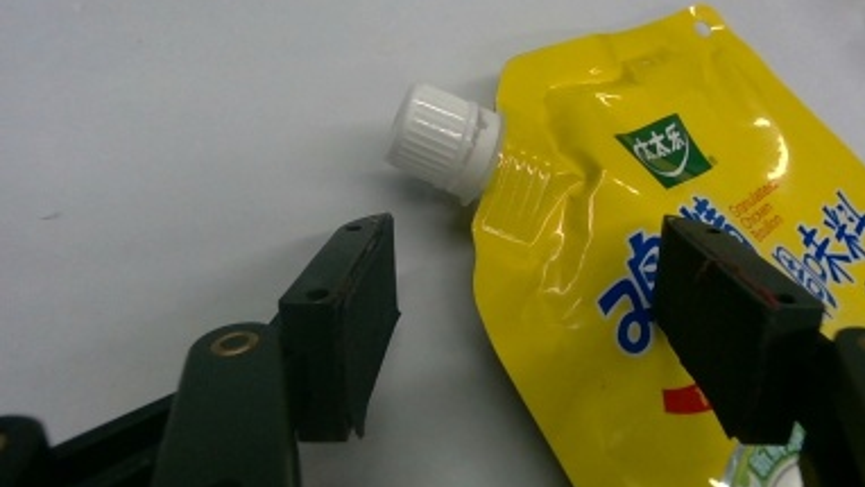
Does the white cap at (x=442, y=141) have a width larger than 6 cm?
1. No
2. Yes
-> 1
